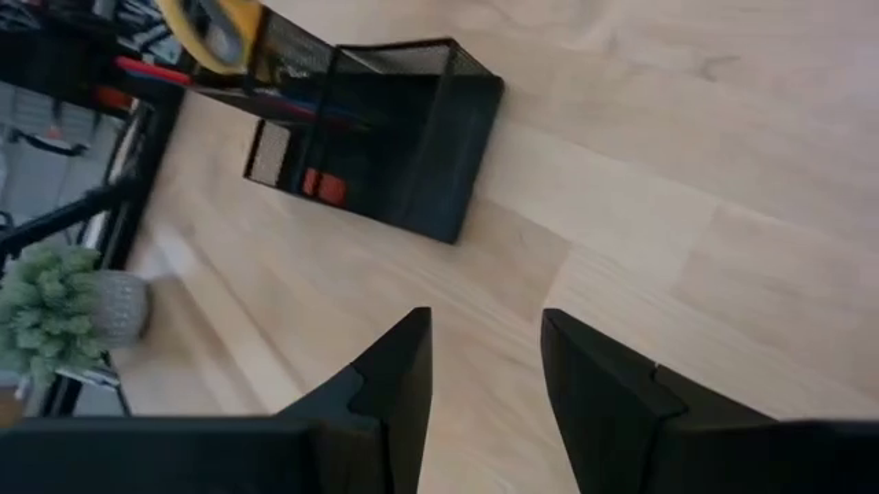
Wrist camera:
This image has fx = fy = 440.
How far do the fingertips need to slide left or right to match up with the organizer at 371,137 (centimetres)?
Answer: Maybe 6.3 centimetres left.
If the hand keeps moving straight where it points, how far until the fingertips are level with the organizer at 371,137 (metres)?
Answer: Close to 0.240 metres.
